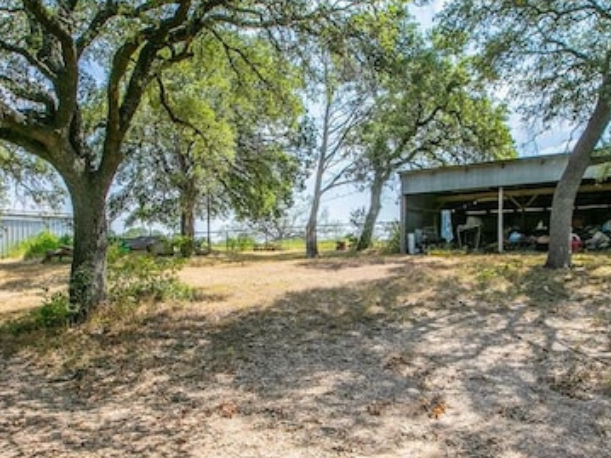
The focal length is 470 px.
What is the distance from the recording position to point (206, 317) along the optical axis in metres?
6.45

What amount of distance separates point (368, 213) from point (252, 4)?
14.6 meters

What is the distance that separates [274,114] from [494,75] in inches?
171

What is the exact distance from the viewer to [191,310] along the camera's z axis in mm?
6805

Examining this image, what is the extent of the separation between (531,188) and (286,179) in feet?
31.7

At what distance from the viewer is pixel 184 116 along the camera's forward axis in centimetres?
1161

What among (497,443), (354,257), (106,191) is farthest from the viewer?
(354,257)

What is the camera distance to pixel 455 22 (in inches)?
367

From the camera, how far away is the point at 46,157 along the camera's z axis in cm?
640

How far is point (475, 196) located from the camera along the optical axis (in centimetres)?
1666

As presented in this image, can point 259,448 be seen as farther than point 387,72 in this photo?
No

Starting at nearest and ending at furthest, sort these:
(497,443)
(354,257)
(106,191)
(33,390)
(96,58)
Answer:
(497,443)
(33,390)
(106,191)
(96,58)
(354,257)

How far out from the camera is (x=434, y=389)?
12.7ft

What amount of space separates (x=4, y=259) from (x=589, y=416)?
23.9 meters

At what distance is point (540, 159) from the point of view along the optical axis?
13834 millimetres

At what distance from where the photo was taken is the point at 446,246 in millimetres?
16890

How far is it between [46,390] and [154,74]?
15.5 ft

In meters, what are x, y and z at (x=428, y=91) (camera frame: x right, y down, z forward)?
(4.11, -4.53, 16.19)

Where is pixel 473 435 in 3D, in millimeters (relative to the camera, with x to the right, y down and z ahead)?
(1140, 1397, 3045)

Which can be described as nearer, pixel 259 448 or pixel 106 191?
pixel 259 448

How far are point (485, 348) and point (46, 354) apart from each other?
478 cm

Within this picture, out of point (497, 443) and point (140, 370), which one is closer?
point (497, 443)

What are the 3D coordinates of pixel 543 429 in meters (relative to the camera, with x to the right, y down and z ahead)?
(1.62, 1.37, 3.06)
